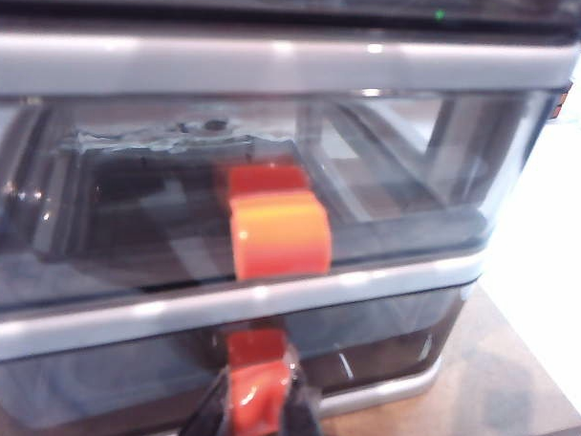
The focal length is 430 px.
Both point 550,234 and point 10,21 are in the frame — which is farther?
point 550,234

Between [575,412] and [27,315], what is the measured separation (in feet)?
0.524

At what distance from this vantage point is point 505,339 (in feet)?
0.535

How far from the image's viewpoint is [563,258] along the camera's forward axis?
0.358 metres

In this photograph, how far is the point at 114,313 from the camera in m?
0.084

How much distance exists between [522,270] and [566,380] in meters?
0.103

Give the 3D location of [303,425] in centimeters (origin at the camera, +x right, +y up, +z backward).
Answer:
(0.2, -3.8, -7.9)

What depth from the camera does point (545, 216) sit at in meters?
0.413

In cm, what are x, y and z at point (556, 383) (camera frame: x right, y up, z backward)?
(9.2, -5.7, -14.9)

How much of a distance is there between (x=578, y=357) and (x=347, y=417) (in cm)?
21.8

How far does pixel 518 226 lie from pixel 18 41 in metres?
0.417

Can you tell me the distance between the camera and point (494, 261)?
13.70 inches

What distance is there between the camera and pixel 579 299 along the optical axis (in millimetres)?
318

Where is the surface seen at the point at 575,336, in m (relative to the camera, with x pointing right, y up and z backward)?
(0.191, -0.079, -0.287)

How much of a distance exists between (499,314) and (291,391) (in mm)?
120

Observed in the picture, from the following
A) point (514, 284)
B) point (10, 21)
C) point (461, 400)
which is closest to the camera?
point (10, 21)

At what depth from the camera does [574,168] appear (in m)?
0.510

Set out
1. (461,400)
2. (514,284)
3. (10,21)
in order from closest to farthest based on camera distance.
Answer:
(10,21)
(461,400)
(514,284)

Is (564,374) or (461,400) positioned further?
(564,374)

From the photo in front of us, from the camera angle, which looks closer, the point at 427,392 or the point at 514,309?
the point at 427,392

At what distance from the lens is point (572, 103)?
628 mm

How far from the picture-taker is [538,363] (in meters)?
0.155

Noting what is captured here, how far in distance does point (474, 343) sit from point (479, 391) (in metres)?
0.021
